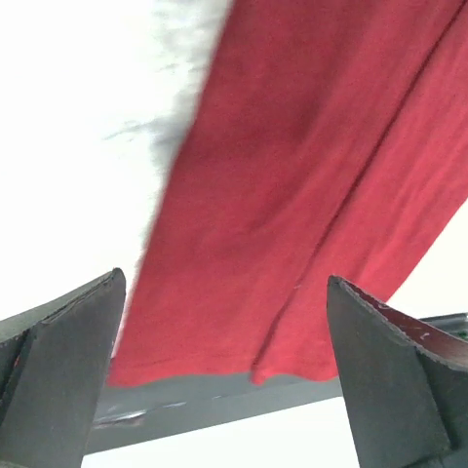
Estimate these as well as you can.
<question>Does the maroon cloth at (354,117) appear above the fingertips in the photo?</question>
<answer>Yes.</answer>
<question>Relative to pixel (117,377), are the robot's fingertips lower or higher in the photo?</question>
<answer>Higher.</answer>
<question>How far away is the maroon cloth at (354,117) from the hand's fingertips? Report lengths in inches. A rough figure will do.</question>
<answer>~6 in.</answer>
